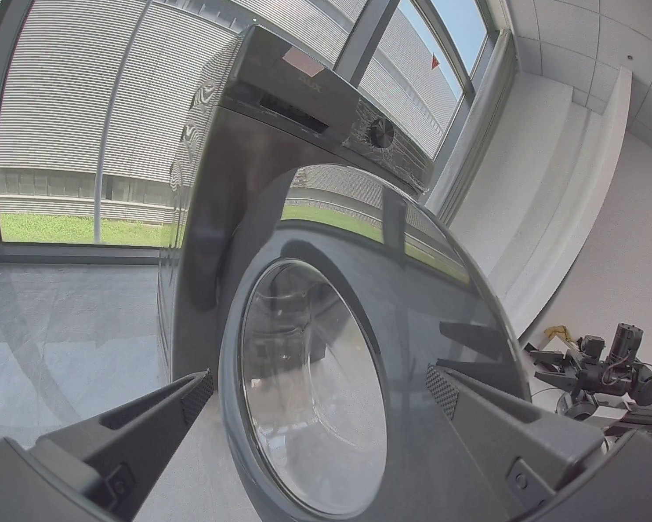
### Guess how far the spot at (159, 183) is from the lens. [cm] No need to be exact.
Approximately 82 centimetres

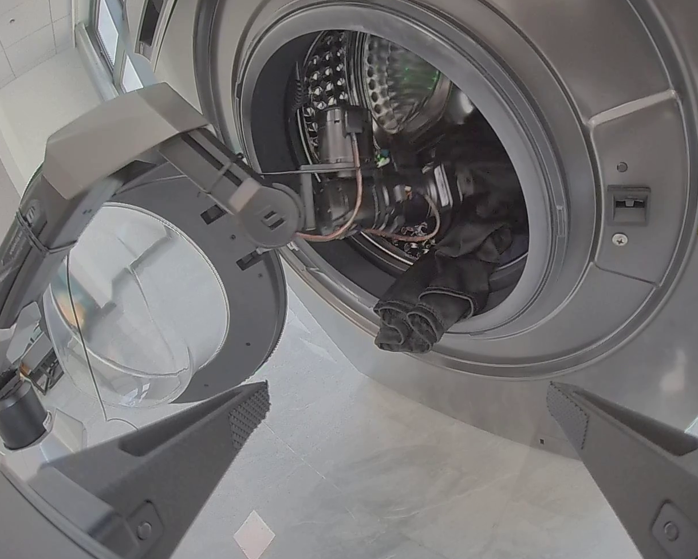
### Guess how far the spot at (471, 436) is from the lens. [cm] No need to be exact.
Approximately 49 centimetres

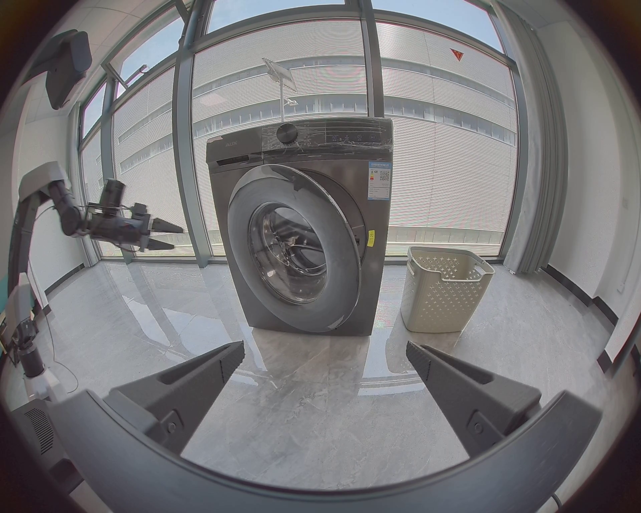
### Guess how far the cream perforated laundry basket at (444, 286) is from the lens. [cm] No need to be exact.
Approximately 60 centimetres

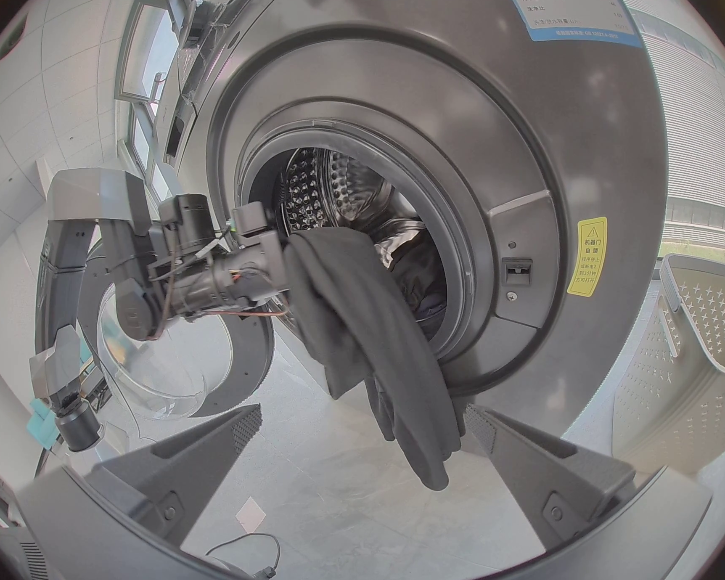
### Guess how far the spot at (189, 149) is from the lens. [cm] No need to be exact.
Approximately 24 centimetres

